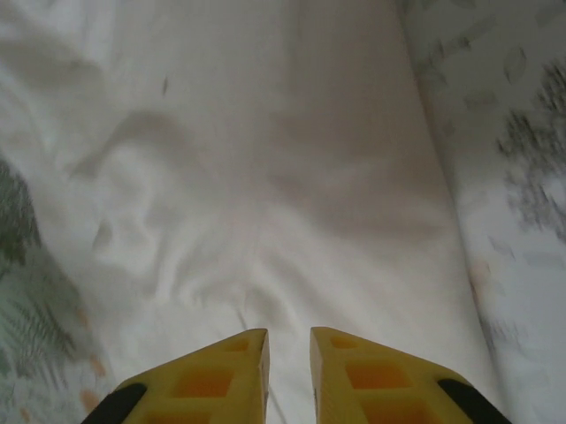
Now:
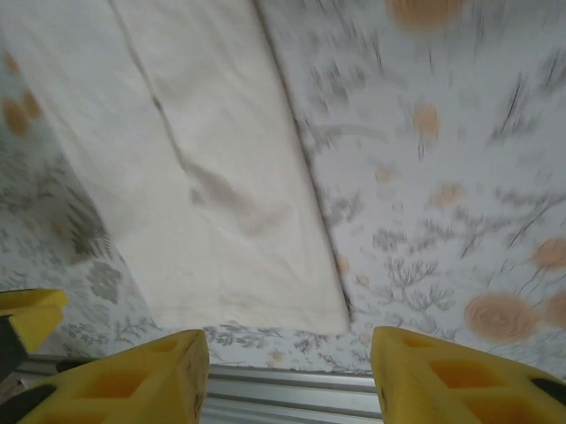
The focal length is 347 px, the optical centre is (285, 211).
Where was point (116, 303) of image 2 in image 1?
out of view
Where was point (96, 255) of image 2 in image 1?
out of view
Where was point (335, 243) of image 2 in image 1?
out of view
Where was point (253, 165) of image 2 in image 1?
out of view
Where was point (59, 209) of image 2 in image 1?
out of view
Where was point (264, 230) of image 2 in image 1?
out of view
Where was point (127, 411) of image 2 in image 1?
on the gripper
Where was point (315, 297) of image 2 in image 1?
out of view
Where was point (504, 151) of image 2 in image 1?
out of view
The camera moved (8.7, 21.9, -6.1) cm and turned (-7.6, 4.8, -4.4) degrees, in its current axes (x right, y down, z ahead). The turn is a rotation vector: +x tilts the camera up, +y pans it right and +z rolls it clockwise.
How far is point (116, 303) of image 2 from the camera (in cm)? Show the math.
In image 1: out of view, so can't triangulate
Depth by eye ≈ 41.6 cm
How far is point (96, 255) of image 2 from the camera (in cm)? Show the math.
In image 1: out of view, so can't triangulate
Depth by eye ≈ 39.5 cm
